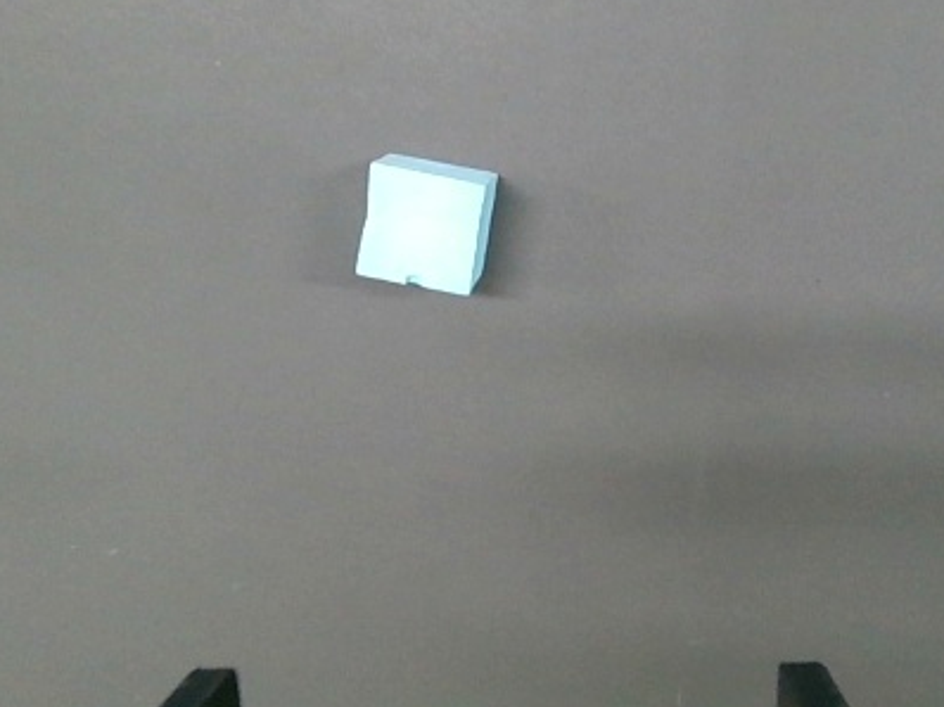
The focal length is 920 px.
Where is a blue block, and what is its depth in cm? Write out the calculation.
Pixel: (425, 238)
Opposite edges: (415, 286), (436, 162)
Apparent size = √((436 − 415)² + (286 − 162)²) = 126 px
True size ≈ 6.5 cm
Depth = focal length × true size / apparent size = 920 × 6.5 / 126 = 47.5 cm
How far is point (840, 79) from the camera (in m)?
0.508
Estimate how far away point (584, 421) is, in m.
0.567
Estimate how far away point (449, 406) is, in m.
0.565
